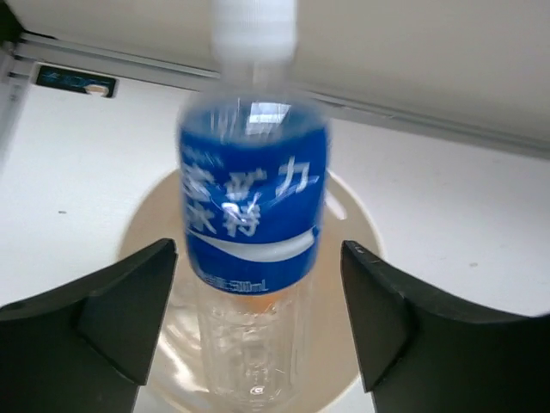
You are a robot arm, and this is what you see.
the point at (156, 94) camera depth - 0.509 m
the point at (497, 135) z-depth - 0.619 m
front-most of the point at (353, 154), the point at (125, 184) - the point at (125, 184)
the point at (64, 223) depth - 0.439 m
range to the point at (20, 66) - 0.486 m
